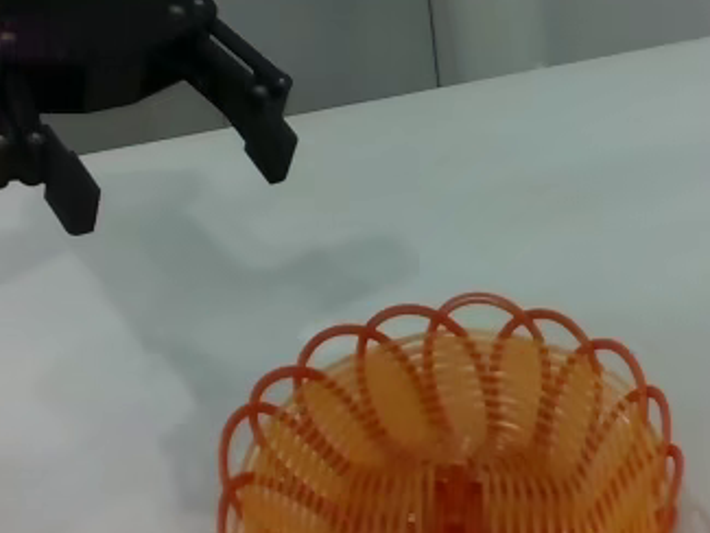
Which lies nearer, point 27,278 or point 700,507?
point 700,507

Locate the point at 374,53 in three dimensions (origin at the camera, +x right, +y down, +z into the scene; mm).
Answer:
(30, -329, 2036)

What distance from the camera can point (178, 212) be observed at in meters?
0.706

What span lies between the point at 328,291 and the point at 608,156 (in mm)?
199

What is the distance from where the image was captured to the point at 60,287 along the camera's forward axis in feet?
2.115

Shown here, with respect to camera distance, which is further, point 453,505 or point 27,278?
point 27,278

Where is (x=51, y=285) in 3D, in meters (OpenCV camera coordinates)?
(-0.145, 0.009, 0.648)

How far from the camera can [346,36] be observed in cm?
201.4

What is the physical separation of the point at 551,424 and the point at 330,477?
0.259 feet

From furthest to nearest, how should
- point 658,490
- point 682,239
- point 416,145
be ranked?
1. point 416,145
2. point 682,239
3. point 658,490

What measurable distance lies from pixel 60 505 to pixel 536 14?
1186 millimetres

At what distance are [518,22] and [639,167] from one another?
0.964m

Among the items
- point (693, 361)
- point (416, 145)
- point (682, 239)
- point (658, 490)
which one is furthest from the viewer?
point (416, 145)

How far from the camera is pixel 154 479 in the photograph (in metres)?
0.499

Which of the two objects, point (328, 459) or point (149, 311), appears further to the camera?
point (149, 311)

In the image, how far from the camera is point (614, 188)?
0.682 meters

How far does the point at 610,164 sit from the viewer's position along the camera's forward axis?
70.8 cm

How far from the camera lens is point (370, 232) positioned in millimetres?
663

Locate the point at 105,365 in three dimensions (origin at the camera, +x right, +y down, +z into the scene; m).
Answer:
(-0.106, 0.043, 0.575)

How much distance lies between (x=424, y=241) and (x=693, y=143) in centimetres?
18.0

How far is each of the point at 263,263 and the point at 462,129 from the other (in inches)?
7.29

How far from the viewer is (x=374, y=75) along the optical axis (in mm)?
2054

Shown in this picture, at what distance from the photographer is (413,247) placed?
643 mm
